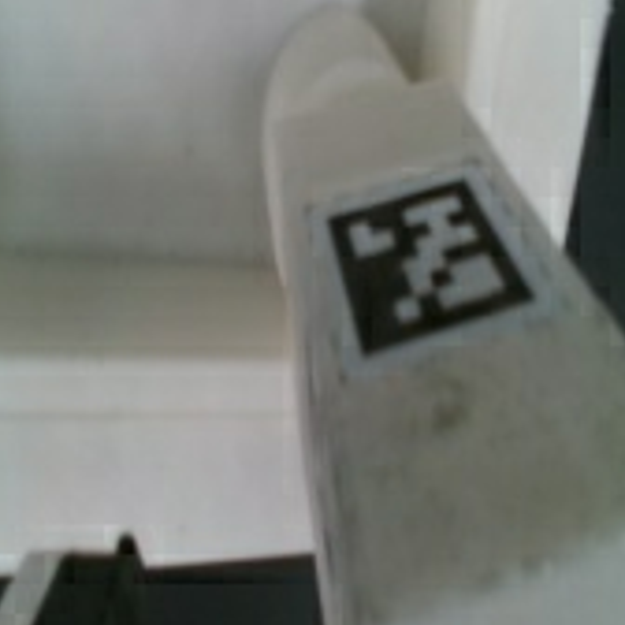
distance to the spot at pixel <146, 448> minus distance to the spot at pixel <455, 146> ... 4.1 cm
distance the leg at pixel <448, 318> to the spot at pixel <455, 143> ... 2.5 cm
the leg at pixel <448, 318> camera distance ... 6.6 cm
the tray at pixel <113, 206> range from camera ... 13.3 cm
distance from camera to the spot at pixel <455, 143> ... 8.6 cm
